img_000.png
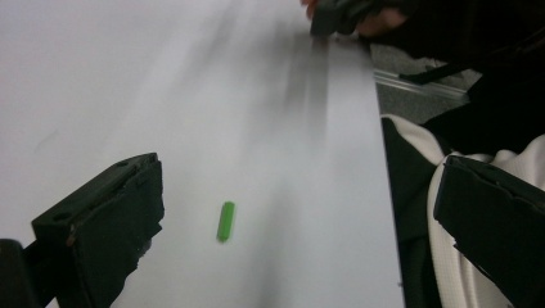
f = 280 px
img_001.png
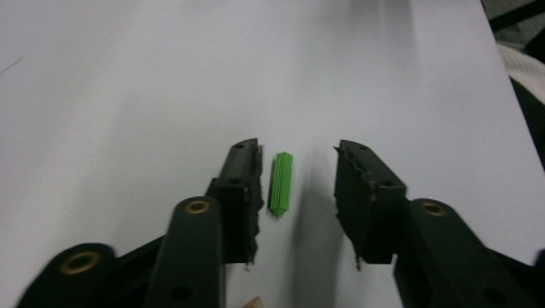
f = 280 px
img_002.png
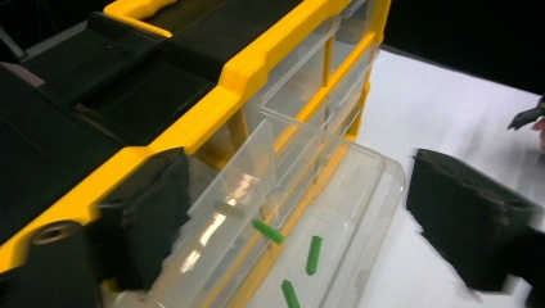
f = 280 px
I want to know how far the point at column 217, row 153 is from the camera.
around 23.8cm
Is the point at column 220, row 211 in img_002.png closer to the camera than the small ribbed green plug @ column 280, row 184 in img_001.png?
nope
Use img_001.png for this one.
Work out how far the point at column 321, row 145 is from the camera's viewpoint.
around 12.5cm
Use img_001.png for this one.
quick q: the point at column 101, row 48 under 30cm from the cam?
yep
